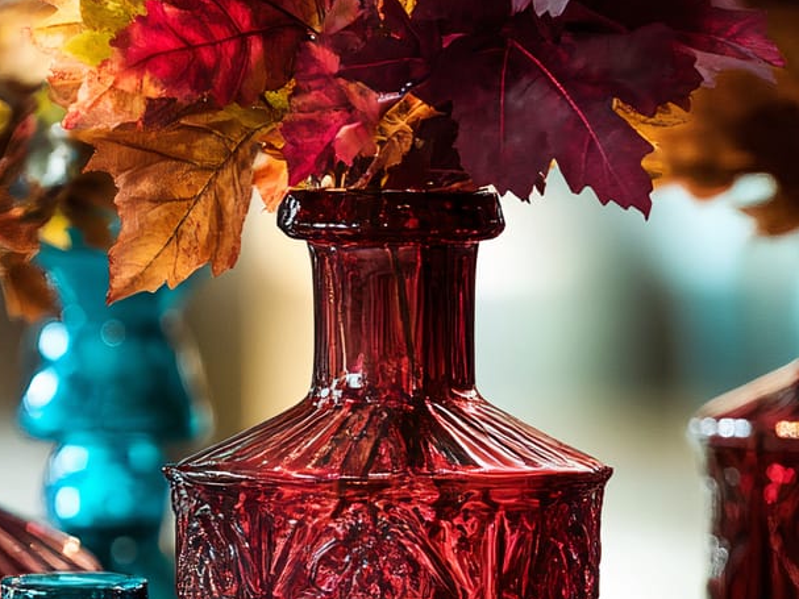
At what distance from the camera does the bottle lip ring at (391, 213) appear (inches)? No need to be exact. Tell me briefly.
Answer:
The camera is separated from the bottle lip ring at (391, 213) by 40 inches.
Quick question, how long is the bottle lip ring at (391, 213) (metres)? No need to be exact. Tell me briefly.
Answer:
Physically, the bottle lip ring at (391, 213) is about 0.06 metres in length.
